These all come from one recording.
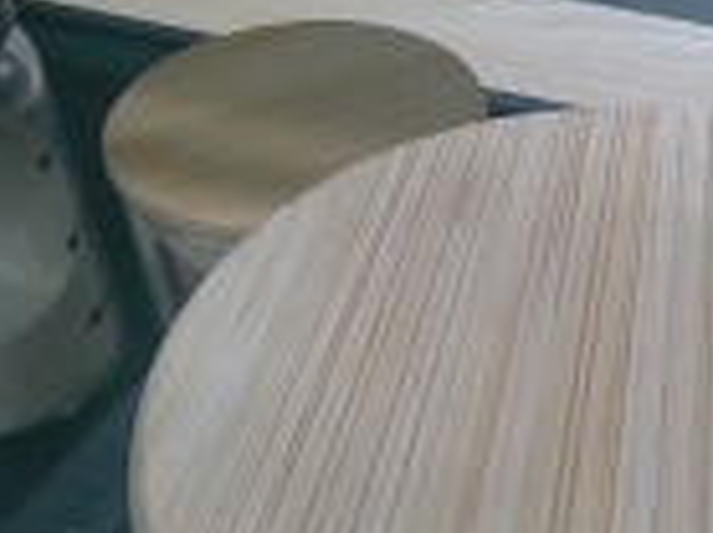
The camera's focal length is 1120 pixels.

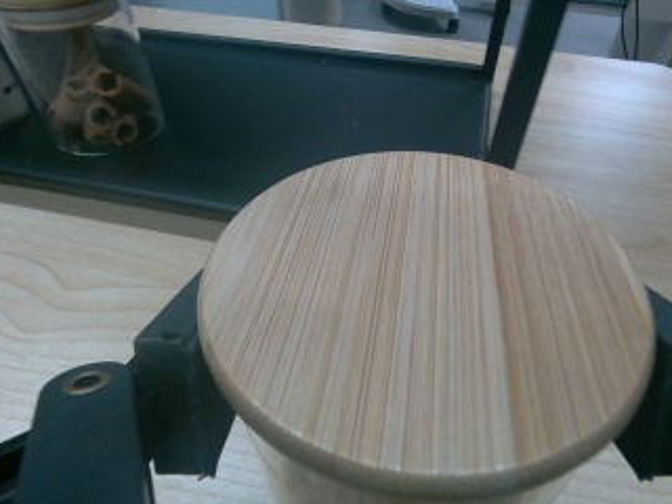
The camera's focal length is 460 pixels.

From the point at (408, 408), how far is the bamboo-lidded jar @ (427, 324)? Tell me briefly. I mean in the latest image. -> Estimated: 0.5 inches.
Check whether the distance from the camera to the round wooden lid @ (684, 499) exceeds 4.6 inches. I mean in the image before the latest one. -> no
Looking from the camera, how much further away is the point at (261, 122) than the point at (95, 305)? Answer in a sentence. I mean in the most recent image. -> I'd say 3.6 inches.
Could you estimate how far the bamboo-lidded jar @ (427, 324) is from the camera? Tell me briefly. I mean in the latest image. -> Approximately 2.6 inches.
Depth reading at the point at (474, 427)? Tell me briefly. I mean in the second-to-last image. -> 2.8 inches.
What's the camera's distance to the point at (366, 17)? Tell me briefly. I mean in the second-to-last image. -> Maybe 16.3 inches.
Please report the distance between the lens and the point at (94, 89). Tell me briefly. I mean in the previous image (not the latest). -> Looks like 14.4 inches.
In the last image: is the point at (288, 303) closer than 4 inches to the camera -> yes
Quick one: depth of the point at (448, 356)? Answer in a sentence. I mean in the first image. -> The point at (448, 356) sits about 3.0 inches away.
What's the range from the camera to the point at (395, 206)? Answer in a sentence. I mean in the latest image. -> Its depth is about 3.4 inches.
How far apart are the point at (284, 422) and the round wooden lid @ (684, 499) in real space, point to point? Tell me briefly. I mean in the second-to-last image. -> About 1.0 inches apart.
